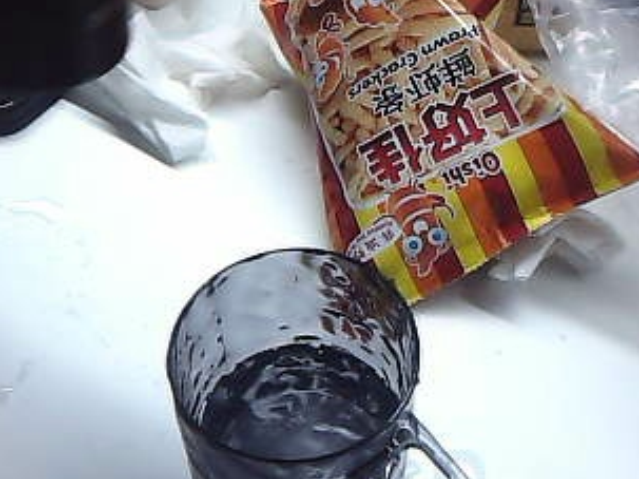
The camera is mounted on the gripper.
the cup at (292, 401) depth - 14.4 inches
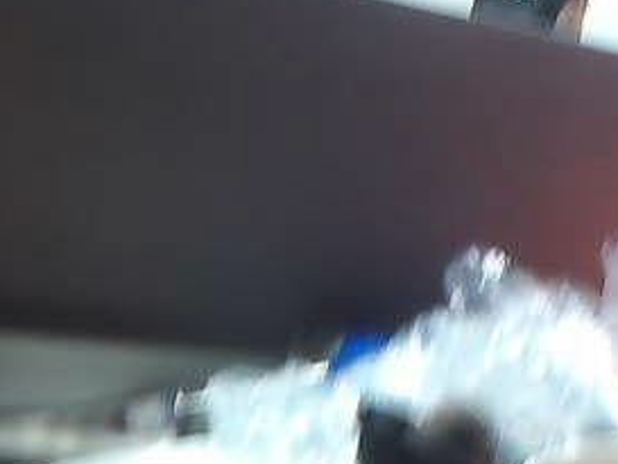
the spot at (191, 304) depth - 31.5 inches
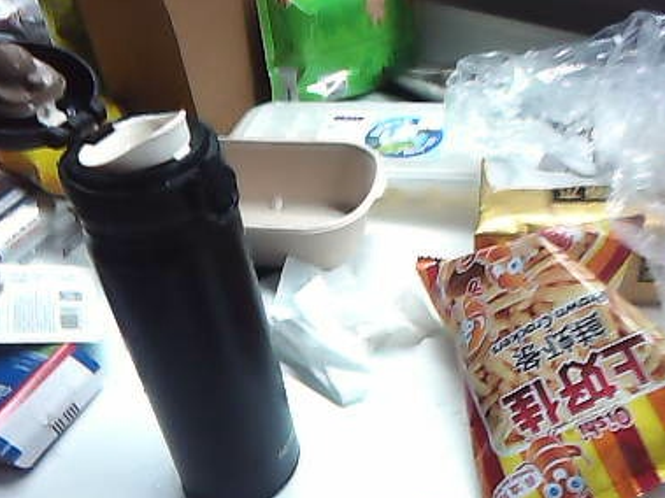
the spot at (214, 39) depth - 25.9 inches
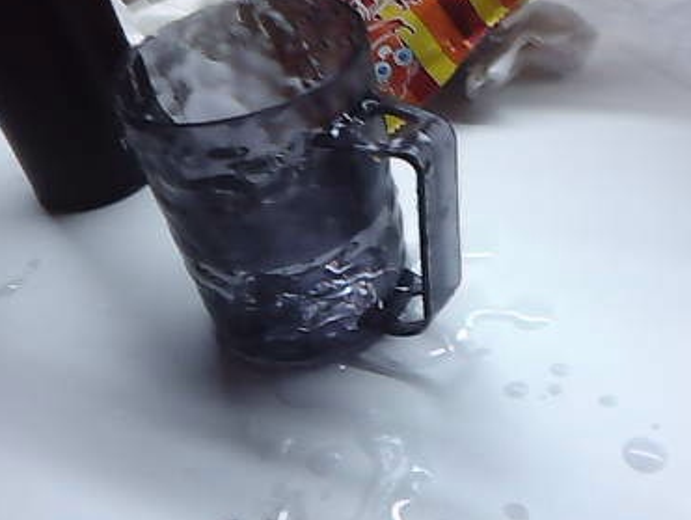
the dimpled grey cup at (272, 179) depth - 8.9 inches
